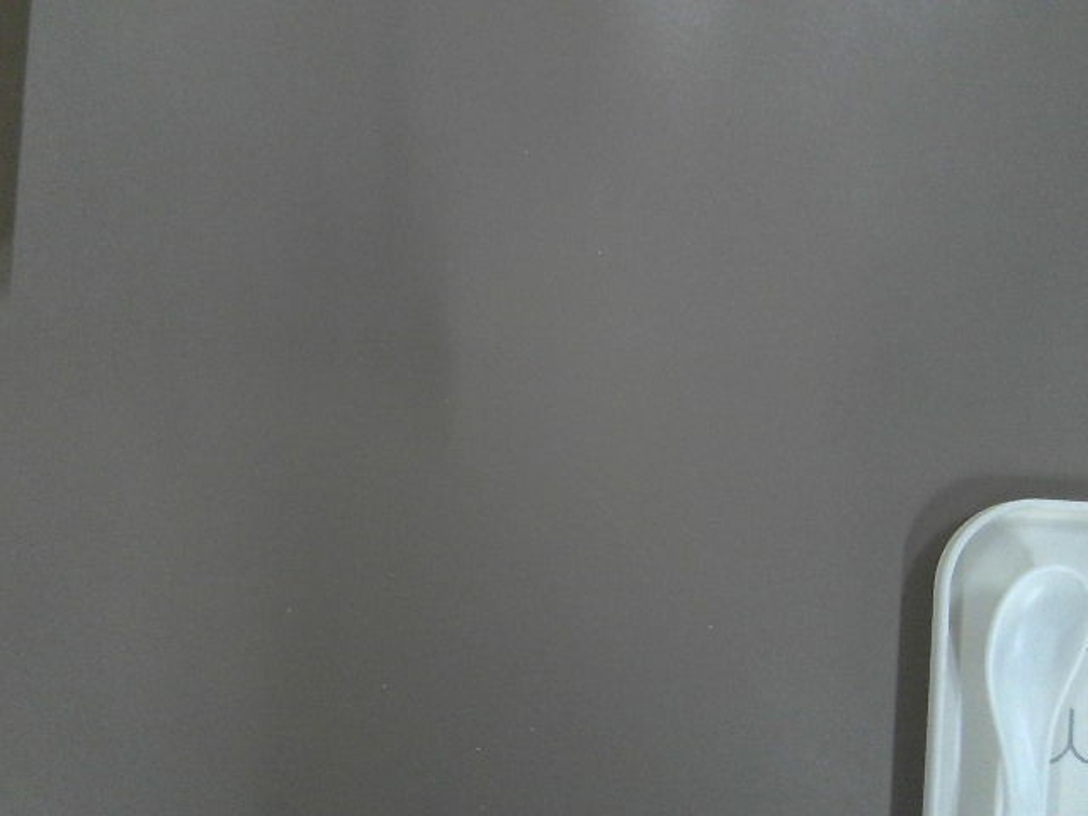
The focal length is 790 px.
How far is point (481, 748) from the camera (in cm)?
28.8
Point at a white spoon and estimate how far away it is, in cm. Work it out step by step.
Position in the image: (1037, 641)
Endpoints: (988, 691), (1068, 691)
Apparent span = 1068 − 988 = 80 px
Actual span ≈ 2.9 cm
Depth = focal length × actual span / apparent span = 790 × 2.9 / 80 = 28.6 cm
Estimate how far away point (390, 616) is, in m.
0.29
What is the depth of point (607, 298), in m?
0.29
